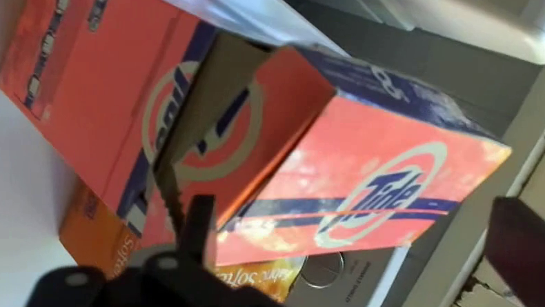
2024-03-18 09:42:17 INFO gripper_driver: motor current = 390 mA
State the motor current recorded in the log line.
390 mA
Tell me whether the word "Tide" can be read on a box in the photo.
Yes, "Tide" is printed on an orange box.
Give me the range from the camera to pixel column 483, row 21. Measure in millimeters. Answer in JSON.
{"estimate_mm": 484}
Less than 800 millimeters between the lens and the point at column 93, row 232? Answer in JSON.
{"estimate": true}
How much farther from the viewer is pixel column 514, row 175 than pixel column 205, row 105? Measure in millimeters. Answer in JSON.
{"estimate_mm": 437}
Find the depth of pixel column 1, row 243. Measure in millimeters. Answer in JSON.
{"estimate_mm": 391}
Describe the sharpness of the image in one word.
Blurry
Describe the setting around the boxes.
The boxes are crowded together in a cluttered spot with white and grey surfaces around them.
